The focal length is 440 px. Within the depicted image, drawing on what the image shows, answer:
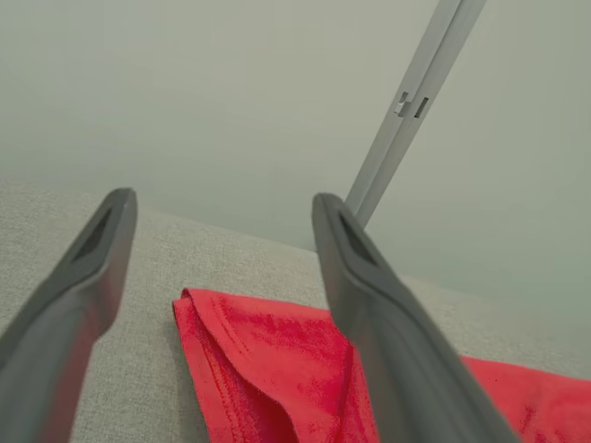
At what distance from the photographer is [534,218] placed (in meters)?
0.85

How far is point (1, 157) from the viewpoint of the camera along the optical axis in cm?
60.6

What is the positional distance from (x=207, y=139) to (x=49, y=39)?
26.6cm

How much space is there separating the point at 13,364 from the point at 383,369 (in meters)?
0.06

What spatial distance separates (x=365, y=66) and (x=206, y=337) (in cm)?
49.7

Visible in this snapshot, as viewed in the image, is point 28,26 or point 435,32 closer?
point 28,26

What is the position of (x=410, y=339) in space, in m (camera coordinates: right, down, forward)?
(0.017, 0.018, 0.074)

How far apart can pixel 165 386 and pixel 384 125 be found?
1.802ft

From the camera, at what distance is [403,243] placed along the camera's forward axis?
83.3 centimetres

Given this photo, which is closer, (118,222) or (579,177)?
(118,222)

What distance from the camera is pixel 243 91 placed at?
624 millimetres

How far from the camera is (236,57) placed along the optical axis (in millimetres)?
595

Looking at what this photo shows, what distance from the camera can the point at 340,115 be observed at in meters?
0.67

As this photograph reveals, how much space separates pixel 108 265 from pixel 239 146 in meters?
0.60

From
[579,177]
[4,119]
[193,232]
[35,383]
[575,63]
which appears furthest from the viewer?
[579,177]

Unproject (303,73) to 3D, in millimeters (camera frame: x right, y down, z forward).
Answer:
(11, -213, 626)

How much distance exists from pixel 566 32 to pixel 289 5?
0.41 metres

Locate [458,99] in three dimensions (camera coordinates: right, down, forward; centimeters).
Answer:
(24.3, -18.6, 70.2)

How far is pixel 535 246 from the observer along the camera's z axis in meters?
0.88

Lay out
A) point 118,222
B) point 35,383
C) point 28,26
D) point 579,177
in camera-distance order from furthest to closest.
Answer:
point 579,177
point 28,26
point 118,222
point 35,383

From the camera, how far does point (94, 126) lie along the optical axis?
0.61 meters

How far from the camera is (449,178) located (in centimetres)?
77.5

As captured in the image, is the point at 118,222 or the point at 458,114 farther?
the point at 458,114
